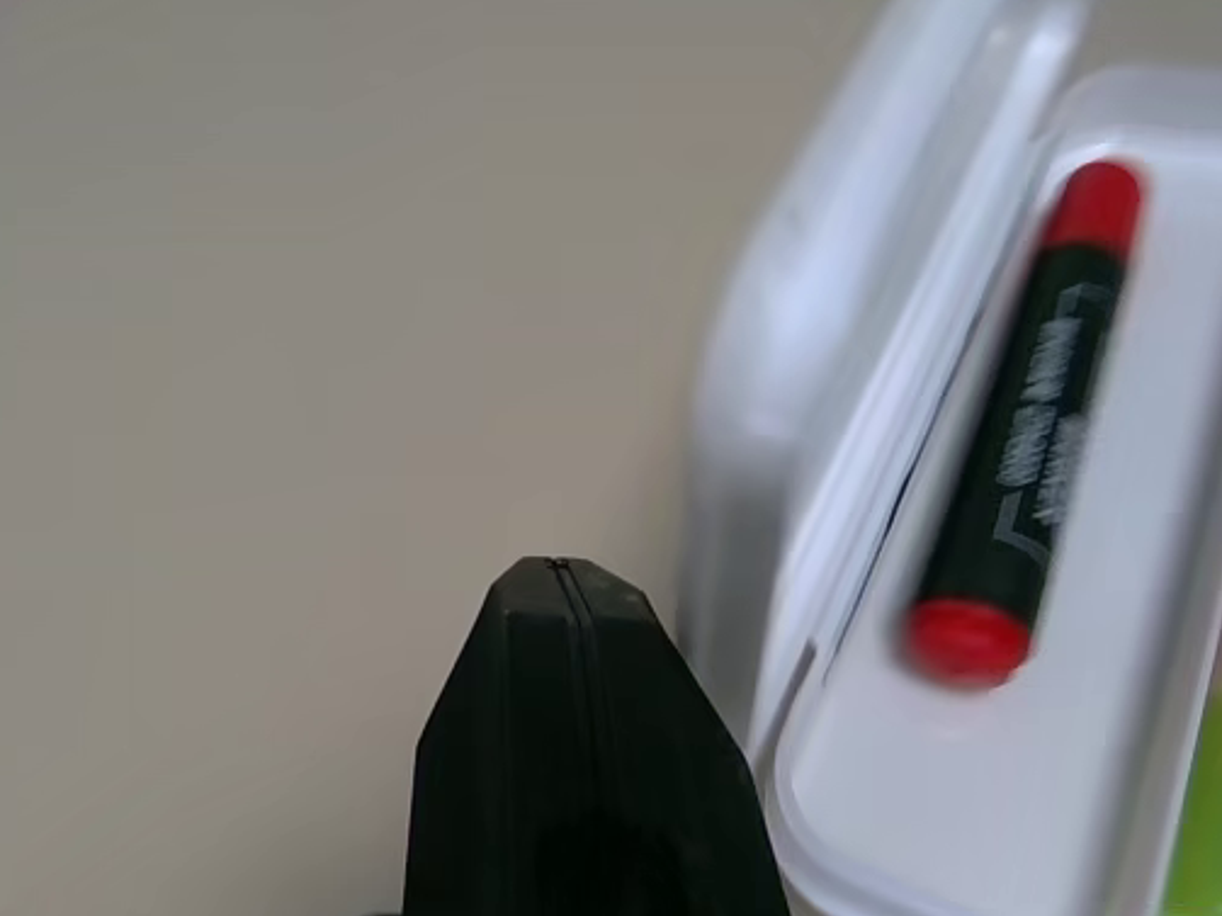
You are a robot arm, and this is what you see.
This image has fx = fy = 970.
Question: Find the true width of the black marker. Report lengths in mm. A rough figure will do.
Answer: The black marker: about 17 mm.

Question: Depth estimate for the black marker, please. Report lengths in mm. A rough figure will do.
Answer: Depth: 148 mm.

